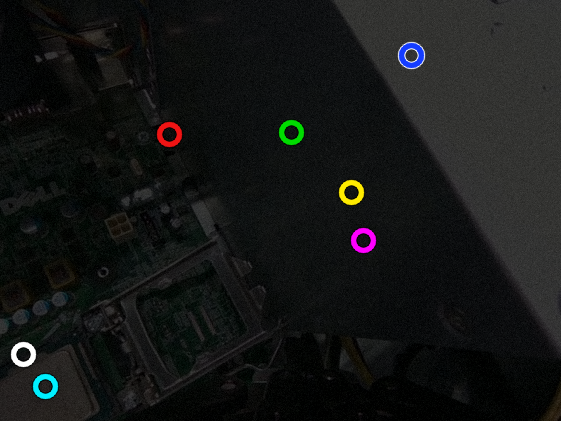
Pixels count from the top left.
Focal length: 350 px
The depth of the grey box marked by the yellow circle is 65 mm.
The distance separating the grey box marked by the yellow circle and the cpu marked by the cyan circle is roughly 148 mm.
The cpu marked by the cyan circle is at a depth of 137 mm.
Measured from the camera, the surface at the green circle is 76 mm away.
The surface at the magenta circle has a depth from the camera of 69 mm.
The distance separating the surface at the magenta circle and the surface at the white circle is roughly 150 mm.
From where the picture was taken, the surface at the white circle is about 140 mm away.
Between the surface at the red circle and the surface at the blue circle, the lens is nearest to the surface at the blue circle.
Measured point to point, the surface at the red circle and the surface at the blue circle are 167 mm apart.
